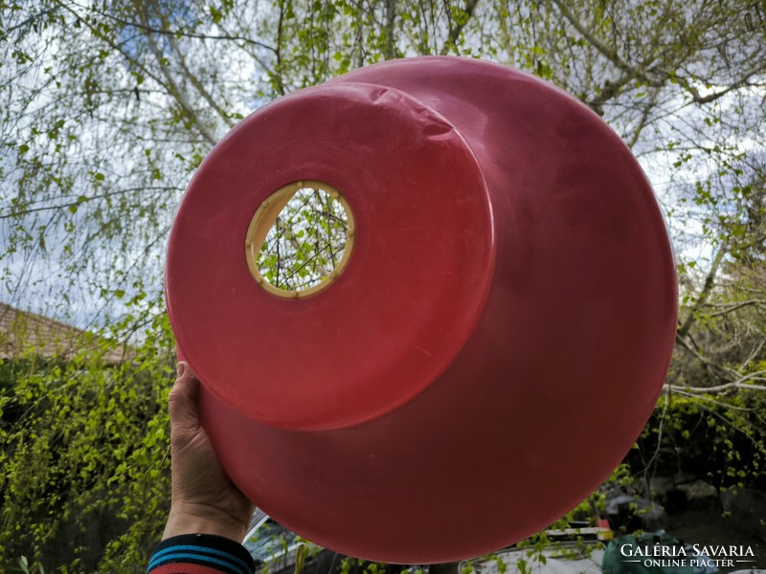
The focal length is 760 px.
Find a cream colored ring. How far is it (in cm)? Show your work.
Pixel: (270, 219)
Opposite edges: (264, 288), (320, 182)
Size in the image = sqrt((320 - 264)^2 + (288 - 182)^2) = 120 px
Physical size ≈ 9.8 cm
Distance = focal length * physical size / size in the image = 760 * 9.8 / 120 = 62.1 cm
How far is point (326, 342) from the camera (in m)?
0.570
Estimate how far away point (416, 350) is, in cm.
55.5
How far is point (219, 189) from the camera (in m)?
0.635
